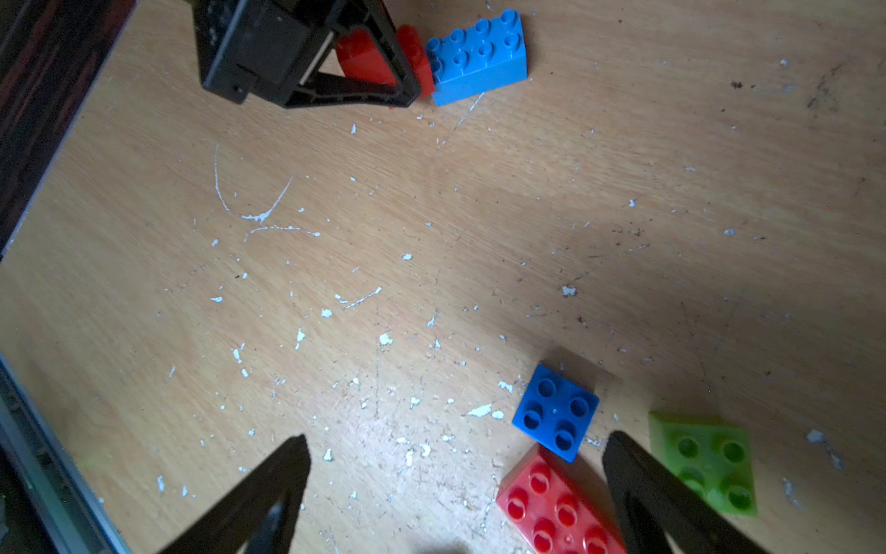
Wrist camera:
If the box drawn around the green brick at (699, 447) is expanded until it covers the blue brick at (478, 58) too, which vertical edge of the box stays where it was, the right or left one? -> Right.
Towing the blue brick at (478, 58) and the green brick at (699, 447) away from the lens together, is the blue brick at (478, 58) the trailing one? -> No.
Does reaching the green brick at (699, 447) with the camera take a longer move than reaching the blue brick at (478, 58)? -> No.
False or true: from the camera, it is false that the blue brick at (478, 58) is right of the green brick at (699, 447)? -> True.
